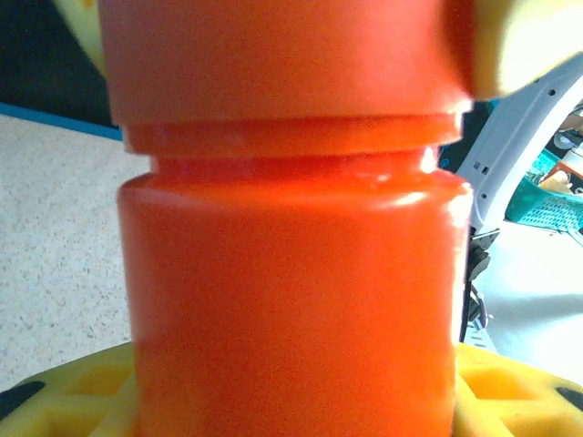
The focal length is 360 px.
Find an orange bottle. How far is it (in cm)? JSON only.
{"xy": [294, 225], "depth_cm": 4.4}
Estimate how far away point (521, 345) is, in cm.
48.0
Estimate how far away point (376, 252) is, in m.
0.045
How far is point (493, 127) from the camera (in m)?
0.357
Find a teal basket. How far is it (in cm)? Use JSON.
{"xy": [533, 207], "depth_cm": 75.3}
